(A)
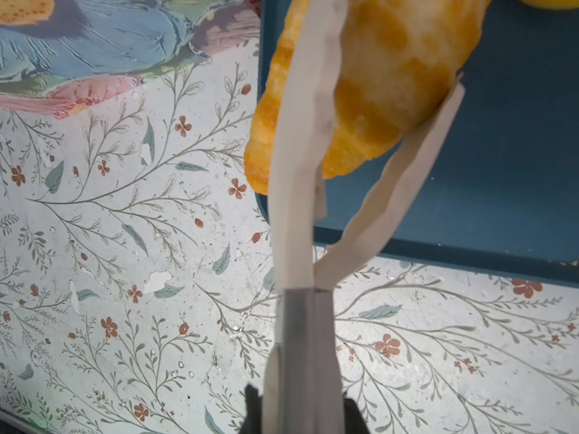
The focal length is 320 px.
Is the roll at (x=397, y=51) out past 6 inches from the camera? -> no
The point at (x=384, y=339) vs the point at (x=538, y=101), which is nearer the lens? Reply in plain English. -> It's the point at (x=538, y=101).
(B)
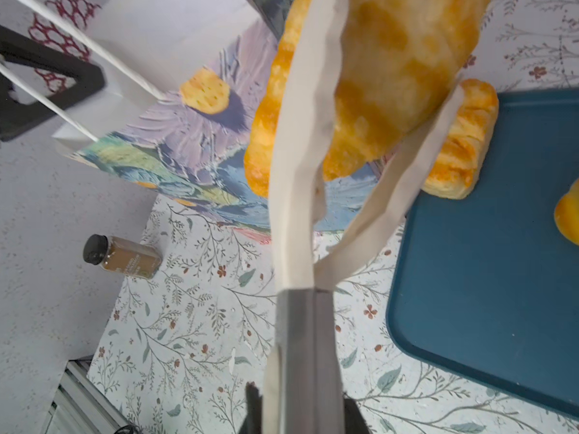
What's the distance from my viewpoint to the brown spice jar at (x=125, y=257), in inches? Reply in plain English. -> About 21 inches.
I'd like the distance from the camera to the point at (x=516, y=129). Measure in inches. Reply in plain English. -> That's 13 inches.
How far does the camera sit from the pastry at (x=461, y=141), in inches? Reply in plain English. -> 12 inches.
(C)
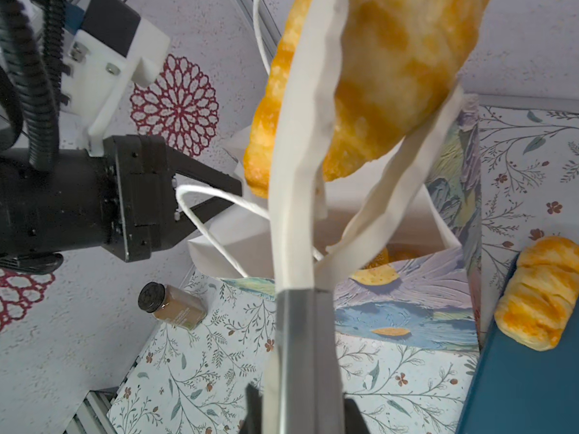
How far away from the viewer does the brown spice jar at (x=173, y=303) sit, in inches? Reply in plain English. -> That's 20 inches.
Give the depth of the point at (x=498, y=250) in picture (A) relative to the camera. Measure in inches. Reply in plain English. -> Looks like 7 inches.
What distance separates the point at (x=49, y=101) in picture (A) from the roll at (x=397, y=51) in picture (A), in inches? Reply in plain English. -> My estimate is 11 inches.
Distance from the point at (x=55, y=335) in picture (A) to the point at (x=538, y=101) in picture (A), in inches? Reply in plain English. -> It's about 17 inches.
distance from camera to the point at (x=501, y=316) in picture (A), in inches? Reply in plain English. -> About 7 inches from the camera.
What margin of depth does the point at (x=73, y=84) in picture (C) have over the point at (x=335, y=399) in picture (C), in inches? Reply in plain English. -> Approximately 5 inches.
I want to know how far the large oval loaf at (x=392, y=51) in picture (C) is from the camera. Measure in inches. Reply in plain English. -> The camera is 4 inches from the large oval loaf at (x=392, y=51) in picture (C).
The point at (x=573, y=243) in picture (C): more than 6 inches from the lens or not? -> yes
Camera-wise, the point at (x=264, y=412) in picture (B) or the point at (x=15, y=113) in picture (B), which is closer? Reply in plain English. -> The point at (x=264, y=412) in picture (B) is closest.
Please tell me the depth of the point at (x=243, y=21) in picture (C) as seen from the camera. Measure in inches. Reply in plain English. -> 26 inches or so.
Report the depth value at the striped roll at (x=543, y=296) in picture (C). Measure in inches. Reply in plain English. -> It's about 12 inches away.
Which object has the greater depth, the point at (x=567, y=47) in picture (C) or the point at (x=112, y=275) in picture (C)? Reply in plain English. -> The point at (x=112, y=275) in picture (C) sits farther back.
